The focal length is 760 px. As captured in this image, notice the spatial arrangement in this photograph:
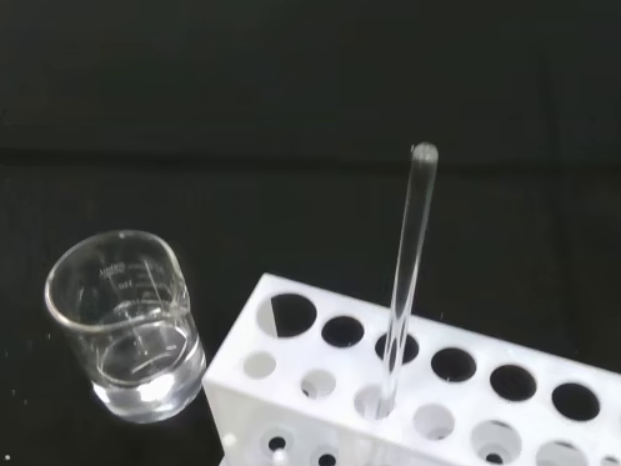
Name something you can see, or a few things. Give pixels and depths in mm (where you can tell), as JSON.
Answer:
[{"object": "glass rod", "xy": [407, 265]}, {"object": "white test tube rack", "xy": [470, 396], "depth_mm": 348}, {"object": "small clear beaker", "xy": [128, 329]}]

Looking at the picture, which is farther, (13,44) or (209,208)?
(13,44)

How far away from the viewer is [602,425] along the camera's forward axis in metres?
0.334

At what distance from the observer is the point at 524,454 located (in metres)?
0.326

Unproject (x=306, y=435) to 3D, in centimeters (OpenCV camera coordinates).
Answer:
(-0.2, 11.5, 43.2)

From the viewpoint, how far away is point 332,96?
64.8 centimetres

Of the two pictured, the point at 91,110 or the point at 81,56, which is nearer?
the point at 91,110

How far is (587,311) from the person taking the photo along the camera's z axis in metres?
0.483

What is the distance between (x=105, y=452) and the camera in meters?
0.440

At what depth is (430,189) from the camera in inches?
9.30

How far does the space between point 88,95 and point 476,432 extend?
466mm

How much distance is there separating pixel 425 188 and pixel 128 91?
486 mm

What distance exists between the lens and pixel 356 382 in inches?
14.08

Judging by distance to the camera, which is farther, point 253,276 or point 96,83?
point 96,83

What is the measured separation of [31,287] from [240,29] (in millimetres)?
326

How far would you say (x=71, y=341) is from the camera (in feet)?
1.301

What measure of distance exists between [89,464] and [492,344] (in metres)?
0.236

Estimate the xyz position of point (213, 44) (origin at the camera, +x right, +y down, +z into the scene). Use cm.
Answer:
(-8.9, -17.3, 70.9)
